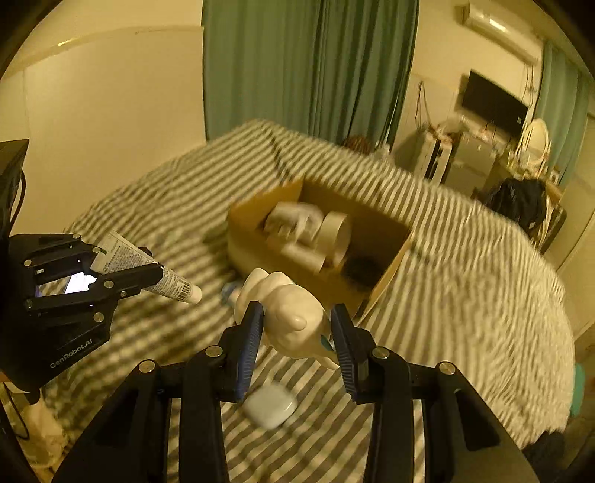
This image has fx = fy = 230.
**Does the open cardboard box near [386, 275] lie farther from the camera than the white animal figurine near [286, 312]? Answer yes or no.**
yes

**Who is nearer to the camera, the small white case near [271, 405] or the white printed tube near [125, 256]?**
white printed tube

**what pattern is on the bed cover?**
dark and light stripes

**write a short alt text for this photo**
Black grippers hold a pale rounded object and a tube over a bed with an open box on it.

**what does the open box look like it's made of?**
It looks like brown cardboard.

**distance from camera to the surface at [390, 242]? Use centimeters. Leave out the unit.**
36.7

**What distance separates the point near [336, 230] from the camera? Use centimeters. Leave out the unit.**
35.1

